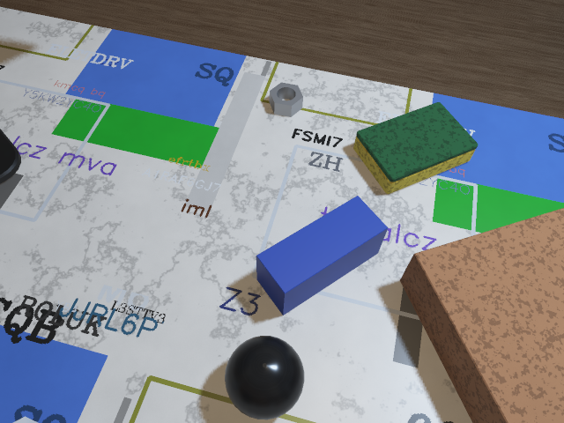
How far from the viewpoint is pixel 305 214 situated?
0.46m

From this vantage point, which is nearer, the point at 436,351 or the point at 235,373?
the point at 235,373

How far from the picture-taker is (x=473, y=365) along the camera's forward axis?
339mm

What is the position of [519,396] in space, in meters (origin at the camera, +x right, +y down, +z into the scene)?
(0.158, 0.123, 0.326)

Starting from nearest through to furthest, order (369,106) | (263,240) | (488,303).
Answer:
1. (488,303)
2. (263,240)
3. (369,106)

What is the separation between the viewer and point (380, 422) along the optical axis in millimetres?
362

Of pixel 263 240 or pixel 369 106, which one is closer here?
pixel 263 240

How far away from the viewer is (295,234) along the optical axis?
39.6cm

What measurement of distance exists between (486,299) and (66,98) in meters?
0.46

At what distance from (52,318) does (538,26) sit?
80.54 inches

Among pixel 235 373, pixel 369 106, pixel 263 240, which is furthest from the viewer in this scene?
pixel 369 106

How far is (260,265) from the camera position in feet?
1.28

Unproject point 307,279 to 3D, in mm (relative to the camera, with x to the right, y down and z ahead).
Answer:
(19, 52, 375)

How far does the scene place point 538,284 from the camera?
372mm

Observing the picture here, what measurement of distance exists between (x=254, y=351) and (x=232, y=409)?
62mm

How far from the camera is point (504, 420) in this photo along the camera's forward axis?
0.32 metres

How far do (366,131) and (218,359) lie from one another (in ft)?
0.84

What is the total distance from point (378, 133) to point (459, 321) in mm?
206

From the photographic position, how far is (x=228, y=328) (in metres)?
0.40

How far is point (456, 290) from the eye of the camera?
367 millimetres

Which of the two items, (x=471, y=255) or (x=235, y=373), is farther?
(x=471, y=255)

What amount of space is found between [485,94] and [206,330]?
1.56 m

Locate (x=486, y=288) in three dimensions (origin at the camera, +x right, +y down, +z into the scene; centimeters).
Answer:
(15.3, 5.8, 36.9)
